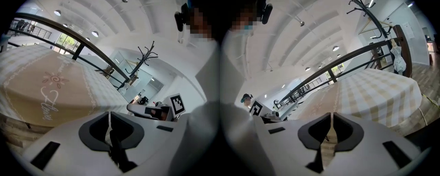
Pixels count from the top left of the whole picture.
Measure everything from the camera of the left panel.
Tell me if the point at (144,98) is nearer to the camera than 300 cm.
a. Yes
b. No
b.
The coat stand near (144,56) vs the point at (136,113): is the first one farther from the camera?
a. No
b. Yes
b.
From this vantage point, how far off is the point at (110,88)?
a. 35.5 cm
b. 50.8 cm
b.
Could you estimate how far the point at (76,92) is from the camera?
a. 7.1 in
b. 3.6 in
a.
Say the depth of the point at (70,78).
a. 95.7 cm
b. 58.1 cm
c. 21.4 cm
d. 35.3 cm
c.
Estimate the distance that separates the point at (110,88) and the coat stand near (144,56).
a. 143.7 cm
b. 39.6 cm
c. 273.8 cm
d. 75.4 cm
d.
